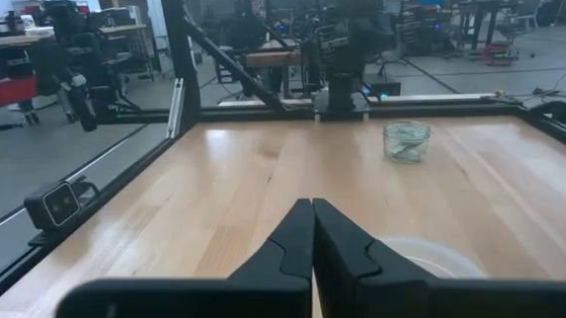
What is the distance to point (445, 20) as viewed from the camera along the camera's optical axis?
4624 mm

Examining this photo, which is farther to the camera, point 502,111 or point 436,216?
point 502,111

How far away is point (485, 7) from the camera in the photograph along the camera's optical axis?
455.2 cm

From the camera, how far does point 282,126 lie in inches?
28.20

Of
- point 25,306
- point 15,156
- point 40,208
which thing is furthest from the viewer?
point 15,156

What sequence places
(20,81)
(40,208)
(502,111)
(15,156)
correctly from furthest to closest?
(20,81) → (15,156) → (502,111) → (40,208)

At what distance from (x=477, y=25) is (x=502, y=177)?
5.234 m

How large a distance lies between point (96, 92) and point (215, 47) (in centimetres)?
32.6

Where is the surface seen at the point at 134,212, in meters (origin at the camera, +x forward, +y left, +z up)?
(0.430, 0.202, -0.073)

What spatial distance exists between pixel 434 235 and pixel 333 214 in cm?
31.1

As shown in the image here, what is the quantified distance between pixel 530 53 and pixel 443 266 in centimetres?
592.4

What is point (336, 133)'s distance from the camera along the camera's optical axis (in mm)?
654

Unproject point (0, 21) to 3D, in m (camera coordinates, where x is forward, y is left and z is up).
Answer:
(3.300, 2.939, 1.432)

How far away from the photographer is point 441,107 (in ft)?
2.360

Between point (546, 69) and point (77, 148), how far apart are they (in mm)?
5566

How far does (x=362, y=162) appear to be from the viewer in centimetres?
52.6

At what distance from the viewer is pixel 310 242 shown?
0.070m

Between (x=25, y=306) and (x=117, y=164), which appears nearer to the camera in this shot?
(x=25, y=306)

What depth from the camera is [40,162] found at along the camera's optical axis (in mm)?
2695

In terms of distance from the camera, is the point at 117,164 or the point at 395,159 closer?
the point at 395,159

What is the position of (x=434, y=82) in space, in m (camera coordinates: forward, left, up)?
(4.073, -1.908, 0.967)

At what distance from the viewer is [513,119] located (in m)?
0.663

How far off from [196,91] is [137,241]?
18.56 inches
